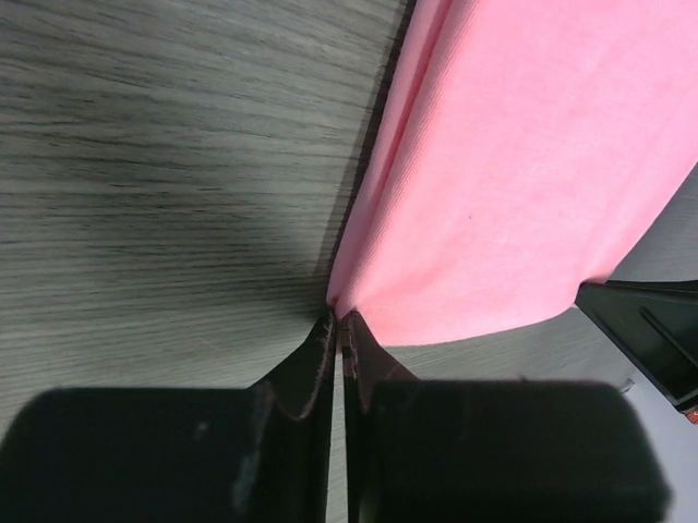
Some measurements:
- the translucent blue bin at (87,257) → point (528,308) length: Translucent blue bin not found
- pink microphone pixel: Not in this picture
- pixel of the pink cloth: (513,185)
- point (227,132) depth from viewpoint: 9.4 cm
